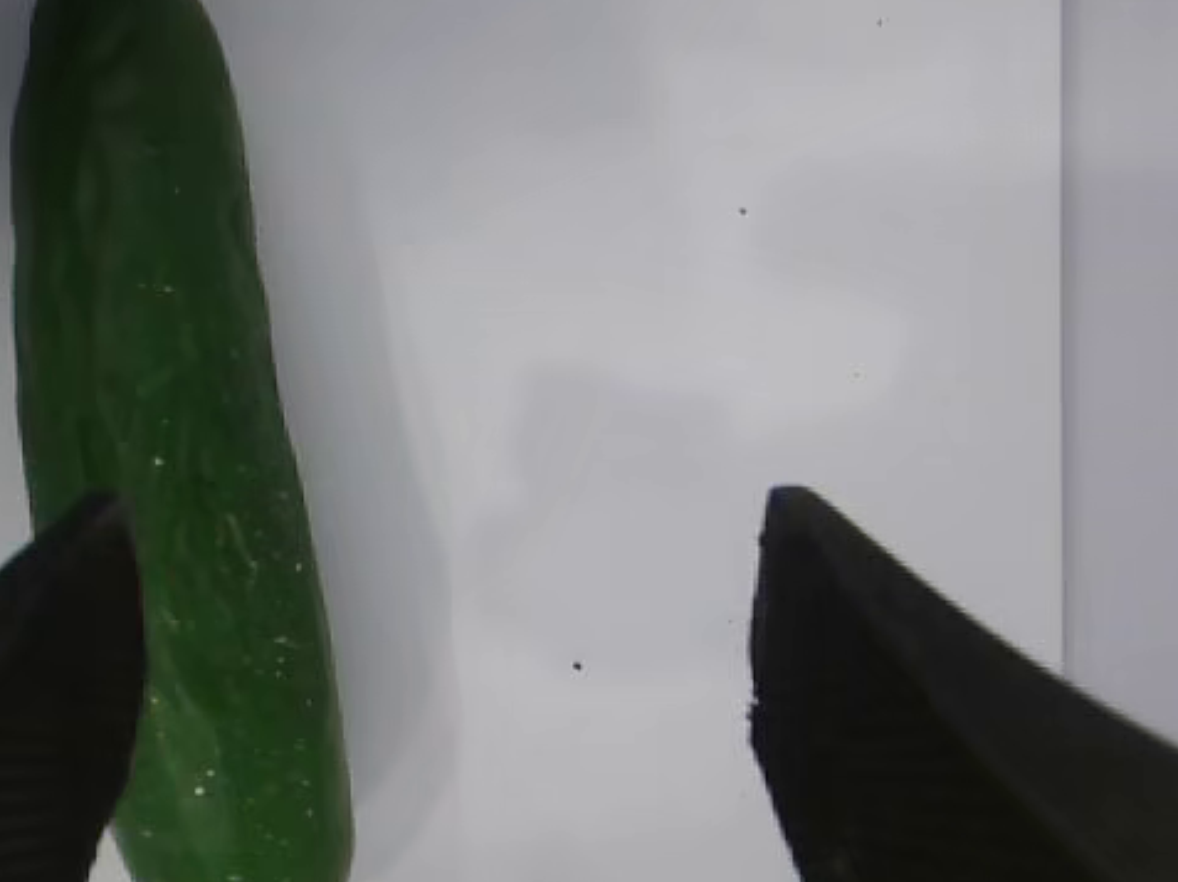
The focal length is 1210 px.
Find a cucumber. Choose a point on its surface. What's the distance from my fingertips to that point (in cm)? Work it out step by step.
Where the fingertips would meet: at (446, 572), depth ≈ 12.1 cm
Cucumber: at (169, 465), depth ≈ 16.7 cm
Forward = object depth - fingertip depth = 16.7 - 12.1 = 4.6 cm
Right of the fingertips ≈ -3.9 cm
Down from the fingertips ≈ -0.5 cm
Total distance = √(forward² + right² + down²) = √(4.6² + (-3.9)² + (-0.5)²) = 6.1 cm
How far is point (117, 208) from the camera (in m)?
0.167
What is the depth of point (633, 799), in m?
0.246
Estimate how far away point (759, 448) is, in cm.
25.3
